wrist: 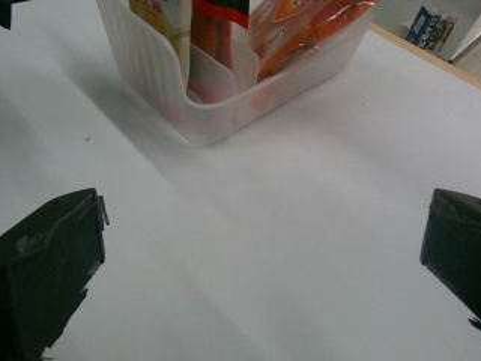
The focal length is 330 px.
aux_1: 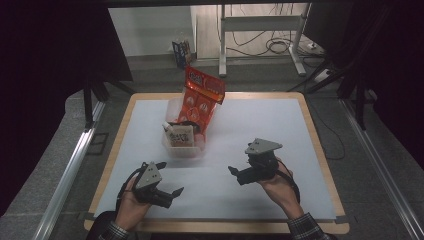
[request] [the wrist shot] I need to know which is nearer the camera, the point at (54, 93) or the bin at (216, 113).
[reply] bin at (216, 113)
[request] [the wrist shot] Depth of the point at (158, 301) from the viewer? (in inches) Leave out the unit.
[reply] 7.5
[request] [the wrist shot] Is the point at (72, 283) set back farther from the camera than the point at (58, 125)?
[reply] No.
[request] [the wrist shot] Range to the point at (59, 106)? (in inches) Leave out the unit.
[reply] 10.9
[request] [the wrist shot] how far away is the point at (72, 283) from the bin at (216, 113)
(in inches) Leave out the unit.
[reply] 6.8
